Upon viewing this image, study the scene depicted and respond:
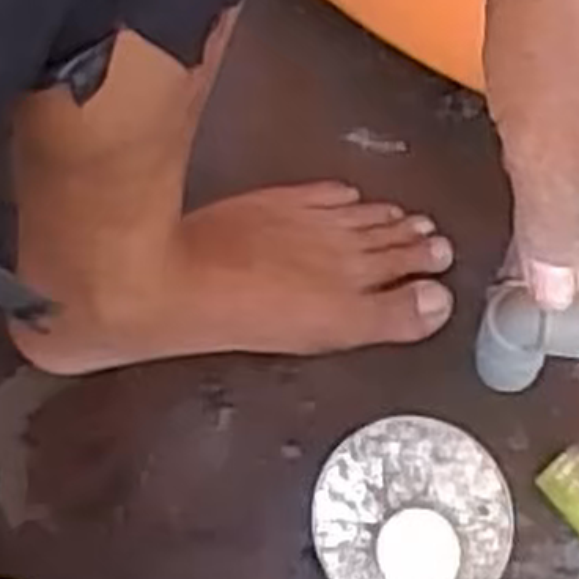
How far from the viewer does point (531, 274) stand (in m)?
0.38

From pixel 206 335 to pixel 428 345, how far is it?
13.4 centimetres

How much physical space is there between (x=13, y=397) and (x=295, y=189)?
210 mm

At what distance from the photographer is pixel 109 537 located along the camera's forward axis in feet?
2.42

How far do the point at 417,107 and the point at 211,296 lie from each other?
0.631 ft

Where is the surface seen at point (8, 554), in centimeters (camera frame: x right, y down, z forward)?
(-16.0, 14.9, 73.2)

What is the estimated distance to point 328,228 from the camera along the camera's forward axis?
74.6cm

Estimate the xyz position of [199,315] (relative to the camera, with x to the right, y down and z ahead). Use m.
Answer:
(-0.051, 0.014, 0.705)

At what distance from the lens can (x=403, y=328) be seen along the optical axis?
731 mm

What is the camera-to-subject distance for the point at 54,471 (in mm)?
751

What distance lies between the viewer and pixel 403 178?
2.566 feet

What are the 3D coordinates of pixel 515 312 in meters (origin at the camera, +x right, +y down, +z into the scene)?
(0.102, 0.010, 0.561)

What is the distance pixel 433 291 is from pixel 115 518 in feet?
0.74

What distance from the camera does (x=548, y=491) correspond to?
2.316 feet

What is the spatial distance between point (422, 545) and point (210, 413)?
7.40 inches

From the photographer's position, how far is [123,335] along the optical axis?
70.0cm

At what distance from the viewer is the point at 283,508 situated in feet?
2.43
